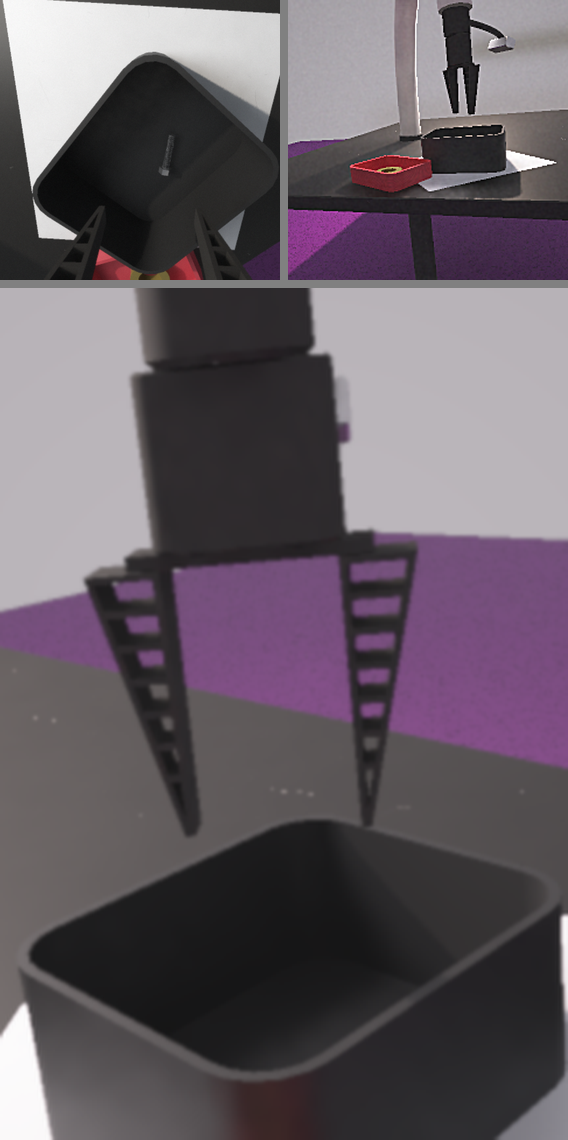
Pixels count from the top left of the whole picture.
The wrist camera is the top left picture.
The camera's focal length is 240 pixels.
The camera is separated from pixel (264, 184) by 201 millimeters.
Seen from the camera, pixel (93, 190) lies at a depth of 291 millimeters.
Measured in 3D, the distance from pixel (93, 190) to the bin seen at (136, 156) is 69 millimeters.
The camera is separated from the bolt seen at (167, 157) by 265 millimeters.
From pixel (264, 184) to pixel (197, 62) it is 133 millimeters.
